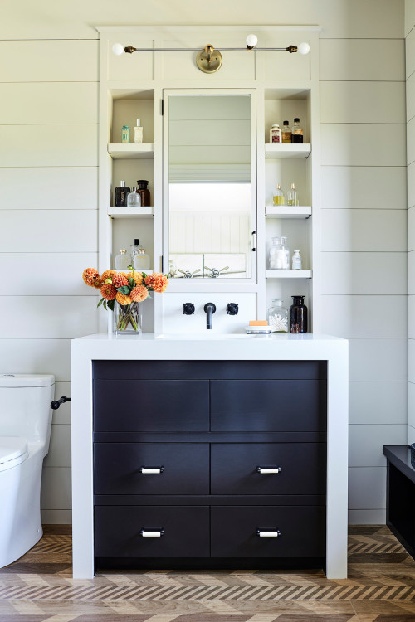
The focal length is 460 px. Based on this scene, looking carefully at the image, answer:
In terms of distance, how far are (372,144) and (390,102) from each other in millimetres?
226

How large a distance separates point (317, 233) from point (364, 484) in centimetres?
127

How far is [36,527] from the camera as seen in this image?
2.12m

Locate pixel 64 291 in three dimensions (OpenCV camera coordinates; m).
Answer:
(-0.71, -0.10, 2.29)

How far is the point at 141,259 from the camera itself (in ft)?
7.48

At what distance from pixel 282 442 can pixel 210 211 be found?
1138 millimetres

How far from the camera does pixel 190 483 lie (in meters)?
1.84

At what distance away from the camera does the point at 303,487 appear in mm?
1839

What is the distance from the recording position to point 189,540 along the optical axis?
1.84 m

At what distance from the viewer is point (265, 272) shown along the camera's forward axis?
2.26 metres

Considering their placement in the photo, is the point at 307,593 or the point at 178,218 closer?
the point at 307,593

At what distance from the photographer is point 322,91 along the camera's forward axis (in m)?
2.27

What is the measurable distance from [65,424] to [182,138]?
1530 mm

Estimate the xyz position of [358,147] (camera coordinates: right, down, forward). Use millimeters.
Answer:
(751, -813, 2281)

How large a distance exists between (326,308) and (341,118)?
3.11 feet

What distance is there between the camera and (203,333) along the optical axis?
227cm

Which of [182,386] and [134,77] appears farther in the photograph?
[134,77]

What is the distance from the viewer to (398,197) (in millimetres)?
2277

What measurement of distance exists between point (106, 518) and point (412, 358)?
62.0 inches

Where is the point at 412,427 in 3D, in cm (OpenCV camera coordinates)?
(99, 56, 222)
